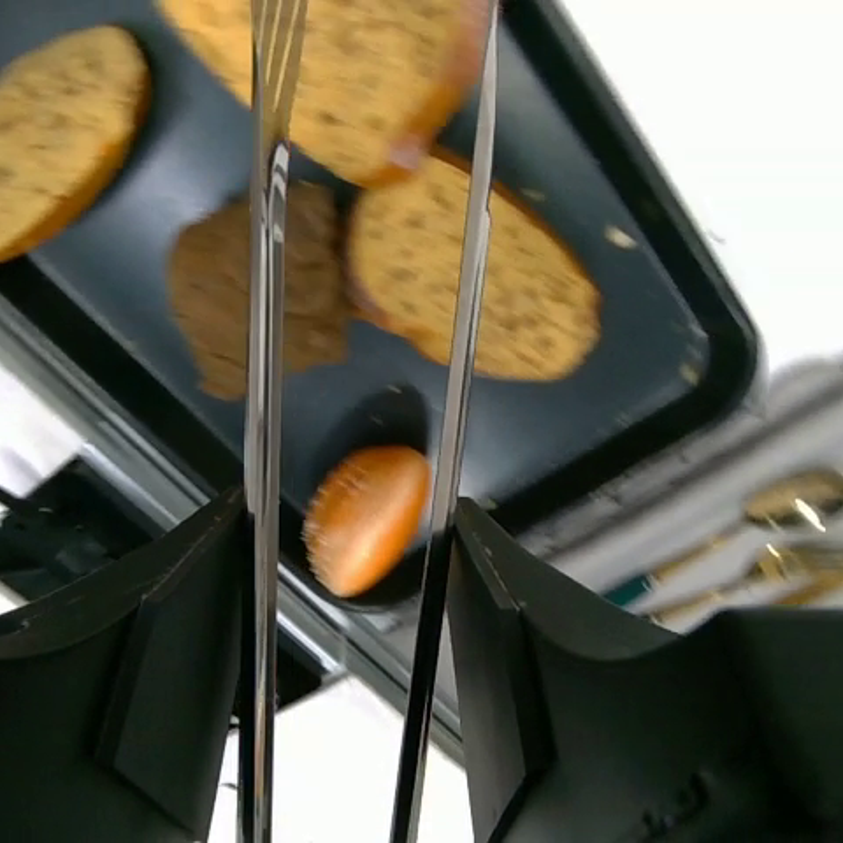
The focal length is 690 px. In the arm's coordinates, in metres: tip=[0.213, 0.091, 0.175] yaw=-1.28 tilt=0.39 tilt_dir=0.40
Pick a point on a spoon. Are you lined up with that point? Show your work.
Spoon: pixel (806, 499)
Going straight down, the gripper lands at: (380, 299)
Offset right in the image ~ 0.199 m
Offset up in the image ~ -0.095 m
Image right, in the arm's axes = (cos(yaw), sin(yaw)) = (cos(-1.28), sin(-1.28)) = (0.287, -0.958)
Image up, in the arm's axes = (-sin(yaw), cos(yaw)) = (0.958, 0.287)
Move = offset right * image right + offset up * image up = 0.199 * (0.287, -0.958) + (-0.095) * (0.958, 0.287) = (-0.034, -0.218) m
New position = tip + move = (0.213, 0.091) + (-0.034, -0.218) = (0.179, -0.127) m
Length of the move = sqrt((-0.034)**2 + (-0.218)**2) = 0.221 m
Lined up (within 0.02 m)? 0.221 >= 0.02, so no
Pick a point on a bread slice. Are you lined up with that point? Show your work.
Bread slice: pixel (389, 65)
Going straight down, the gripper lands at: (380, 299)
Offset right in the image ~ 0.004 m
Offset up in the image ~ 0.083 m
Image right, in the arm's axes = (cos(yaw), sin(yaw)) = (cos(-1.28), sin(-1.28)) = (0.287, -0.958)
Image up, in the arm's axes = (-sin(yaw), cos(yaw)) = (0.958, 0.287)
Move = offset right * image right + offset up * image up = 0.004 * (0.287, -0.958) + 0.083 * (0.958, 0.287) = (0.081, 0.020) m
New position = tip + move = (0.213, 0.091) + (0.081, 0.020) = (0.294, 0.111) m
Length of the move = sqrt(0.081**2 + 0.020**2) = 0.083 m
Lined up (within 0.02 m)? 0.083 >= 0.02, so no
